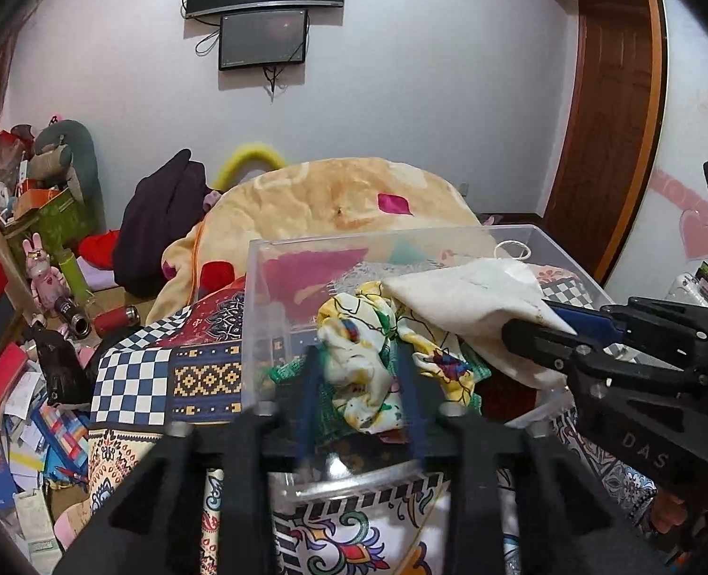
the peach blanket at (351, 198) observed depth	68.3cm
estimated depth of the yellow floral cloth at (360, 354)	11.1cm
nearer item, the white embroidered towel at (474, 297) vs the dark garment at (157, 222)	The white embroidered towel
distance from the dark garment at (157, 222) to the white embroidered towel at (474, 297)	72.9cm
